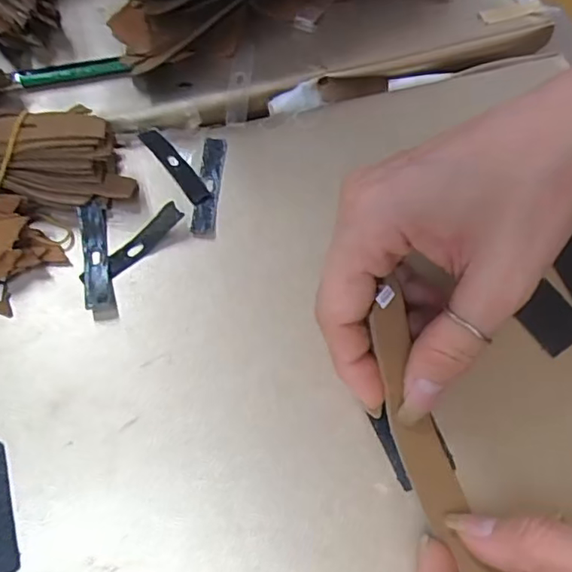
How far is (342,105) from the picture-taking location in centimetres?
29.7

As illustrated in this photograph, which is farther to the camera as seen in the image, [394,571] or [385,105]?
[385,105]

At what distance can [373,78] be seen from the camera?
307mm

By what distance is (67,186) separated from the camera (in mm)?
255

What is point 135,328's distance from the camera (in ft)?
0.791

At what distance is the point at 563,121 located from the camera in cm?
18.7

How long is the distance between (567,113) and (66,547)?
227 mm

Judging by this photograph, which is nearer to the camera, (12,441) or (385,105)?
(12,441)

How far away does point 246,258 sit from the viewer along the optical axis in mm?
257

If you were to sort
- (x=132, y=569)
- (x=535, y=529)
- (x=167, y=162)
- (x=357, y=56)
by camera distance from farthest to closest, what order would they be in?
(x=357, y=56) > (x=167, y=162) > (x=132, y=569) > (x=535, y=529)

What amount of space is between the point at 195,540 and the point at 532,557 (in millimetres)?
113

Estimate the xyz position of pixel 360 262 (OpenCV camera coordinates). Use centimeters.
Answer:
(2.5, -0.8, 19.2)

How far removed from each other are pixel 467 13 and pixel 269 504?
0.281 meters

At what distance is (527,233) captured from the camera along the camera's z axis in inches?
7.22

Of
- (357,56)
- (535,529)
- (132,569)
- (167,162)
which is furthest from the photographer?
(357,56)

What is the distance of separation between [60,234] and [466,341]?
0.587ft

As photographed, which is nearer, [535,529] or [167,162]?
[535,529]

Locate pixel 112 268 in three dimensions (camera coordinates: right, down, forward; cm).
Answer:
(-7.6, -0.8, 25.2)

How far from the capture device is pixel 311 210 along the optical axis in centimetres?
26.7

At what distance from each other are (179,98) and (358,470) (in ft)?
0.649

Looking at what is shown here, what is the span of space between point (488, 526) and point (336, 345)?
0.078m

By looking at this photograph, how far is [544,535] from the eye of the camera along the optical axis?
0.174 meters

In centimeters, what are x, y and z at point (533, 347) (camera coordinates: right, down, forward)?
(10.4, 2.6, 24.1)
